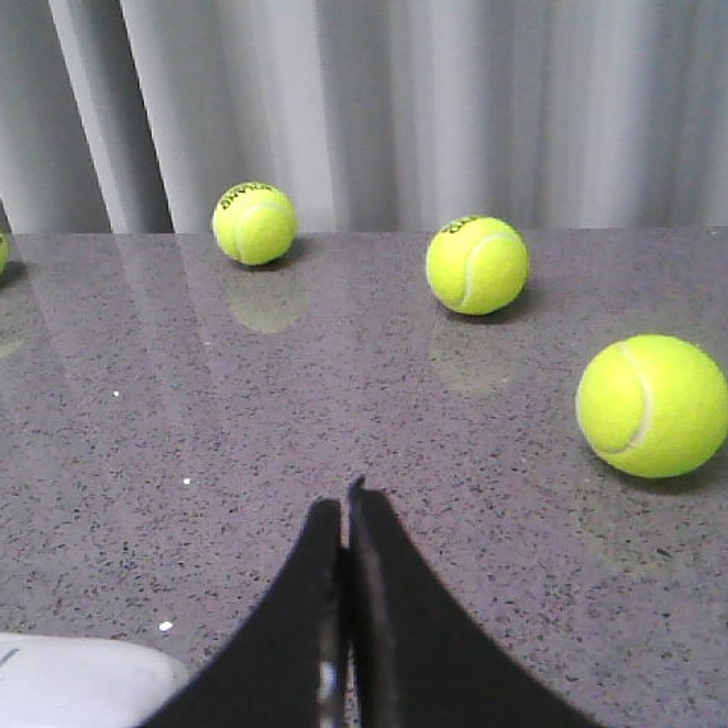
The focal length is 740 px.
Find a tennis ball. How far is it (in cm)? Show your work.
Location: (652, 395)
Edges: (654, 335), (654, 476)
Apparent size = 476 - 335 = 141 px
Real size ~ 6.3 cm
Distance = focal length * real size / apparent size = 740 * 6.3 / 141 = 33.1 cm
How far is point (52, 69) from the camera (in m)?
0.672
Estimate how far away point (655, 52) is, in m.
0.551
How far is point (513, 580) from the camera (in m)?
0.306
